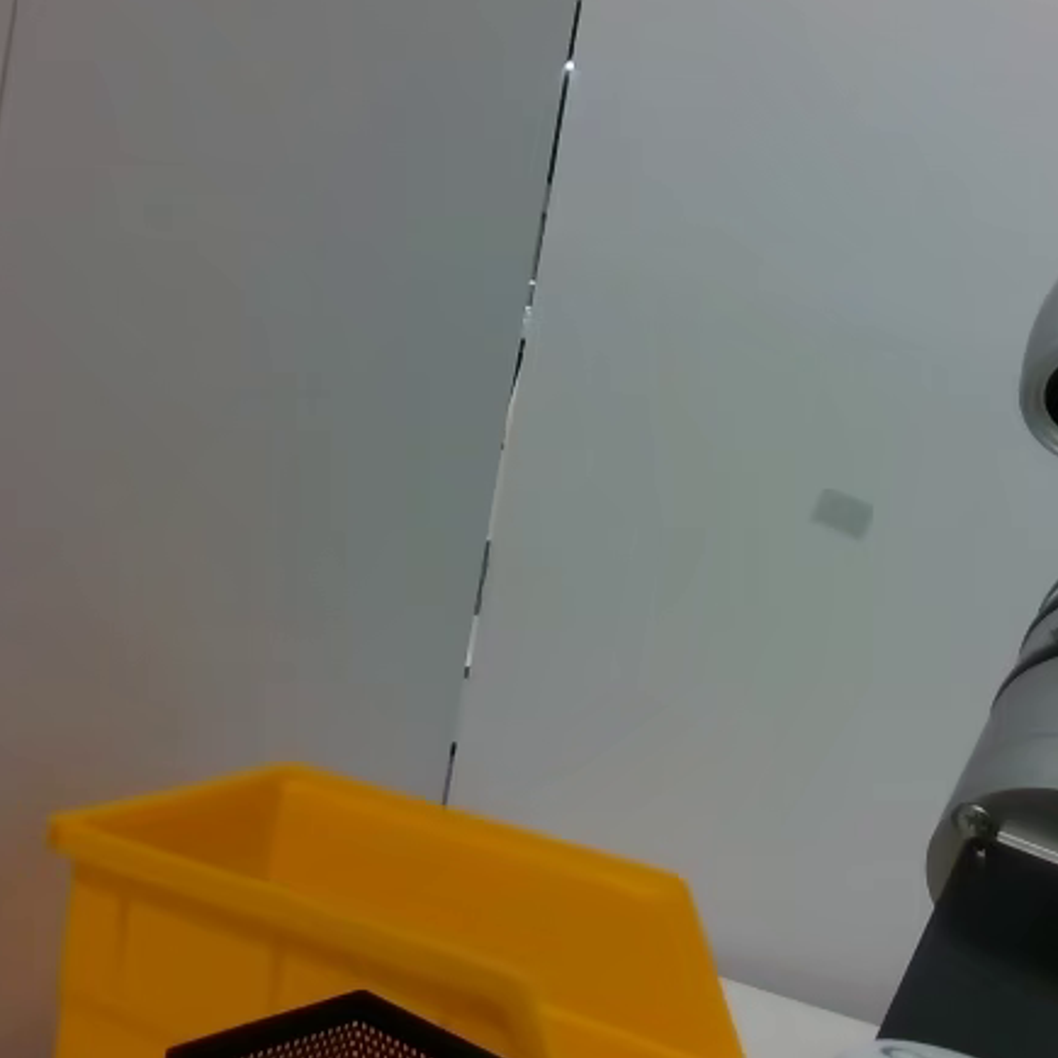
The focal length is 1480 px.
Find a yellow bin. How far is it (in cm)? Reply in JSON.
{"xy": [251, 896], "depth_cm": 46.5}
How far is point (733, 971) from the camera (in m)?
0.825
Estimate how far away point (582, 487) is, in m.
0.846
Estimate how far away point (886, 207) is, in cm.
80.0
